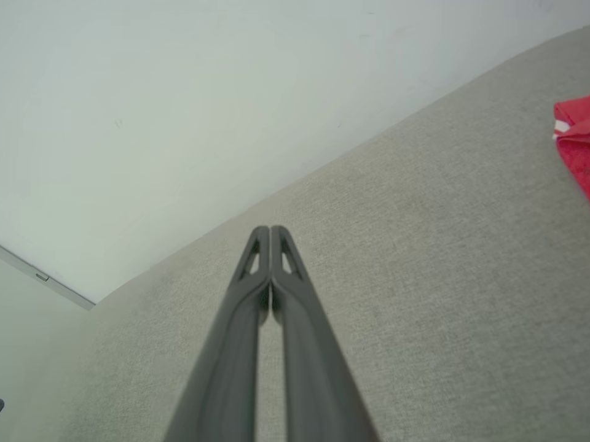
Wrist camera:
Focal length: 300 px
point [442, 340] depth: 7.9 in
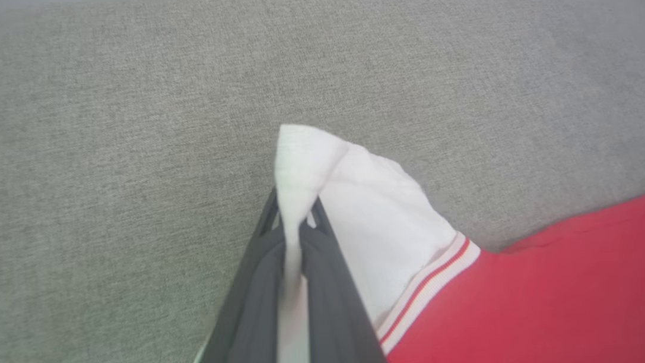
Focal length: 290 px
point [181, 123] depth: 6.3 in
